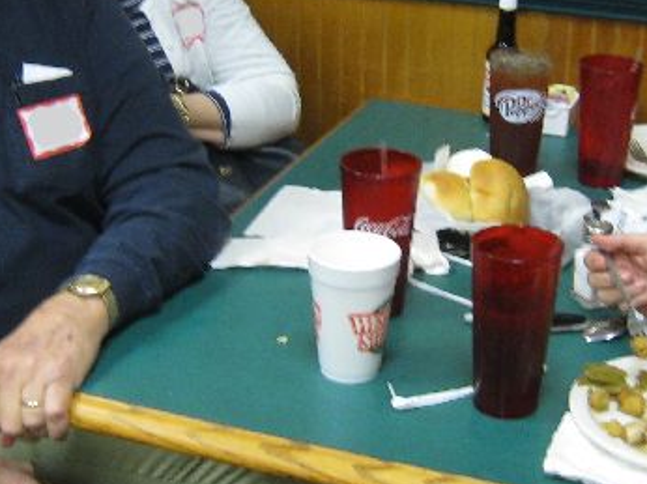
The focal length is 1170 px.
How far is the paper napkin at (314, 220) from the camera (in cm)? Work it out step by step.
Edge pixels: (213, 259), (448, 266)
True span ≈ 31.7 cm
Span in the image = √((448 - 213)² + (266 - 259)²) = 235 px
Depth = focal length × true span / span in the image = 1170 × 31.7 / 235 = 157.8 cm
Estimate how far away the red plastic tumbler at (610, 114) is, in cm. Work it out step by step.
Edge pixels: (614, 54), (598, 190)
True span ≈ 21.2 cm
Span in the image = √((614 - 598)² + (190 - 54)²) = 137 px
Depth = focal length × true span / span in the image = 1170 × 21.2 / 137 = 181.1 cm
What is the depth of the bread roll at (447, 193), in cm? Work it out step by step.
Edge pixels: (451, 171), (452, 221)
True span ≈ 7.0 cm
Span in the image = √((452 - 451)² + (221 - 171)²) = 50 px
Depth = focal length × true span / span in the image = 1170 × 7.0 / 50 = 163.8 cm
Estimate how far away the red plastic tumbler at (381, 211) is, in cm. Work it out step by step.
Edge pixels: (411, 153), (392, 317)
True span ≈ 19.4 cm
Span in the image = √((411 - 392)² + (317 - 153)²) = 165 px
Depth = focal length × true span / span in the image = 1170 × 19.4 / 165 = 137.6 cm
